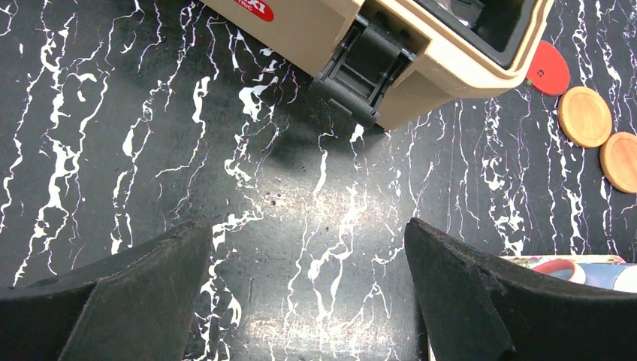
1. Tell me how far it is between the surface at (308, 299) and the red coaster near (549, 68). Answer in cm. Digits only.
46.3
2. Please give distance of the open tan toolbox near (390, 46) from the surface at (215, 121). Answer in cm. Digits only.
19.8
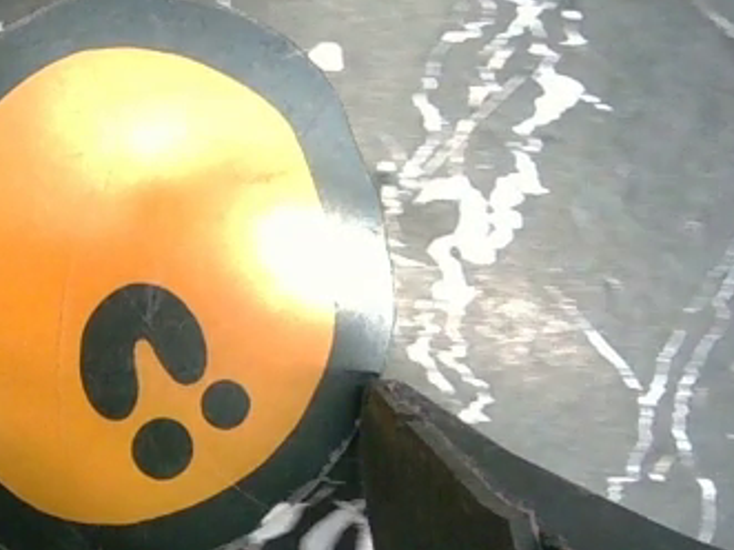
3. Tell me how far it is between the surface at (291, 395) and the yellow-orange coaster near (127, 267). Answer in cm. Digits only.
3.2
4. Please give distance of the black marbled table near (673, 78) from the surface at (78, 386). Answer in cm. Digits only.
10.6
